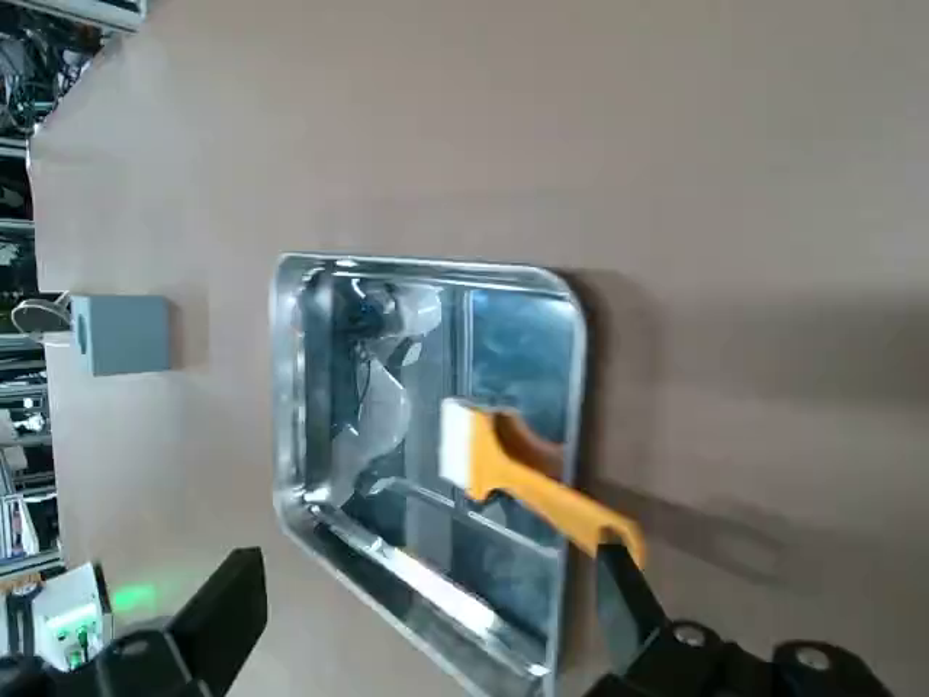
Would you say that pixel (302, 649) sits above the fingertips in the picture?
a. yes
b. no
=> b. no
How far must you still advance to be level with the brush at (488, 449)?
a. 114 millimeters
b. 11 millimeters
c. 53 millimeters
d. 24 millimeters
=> a. 114 millimeters
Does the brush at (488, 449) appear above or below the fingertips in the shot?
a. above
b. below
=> a. above
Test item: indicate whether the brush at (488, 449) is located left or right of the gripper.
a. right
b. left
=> a. right
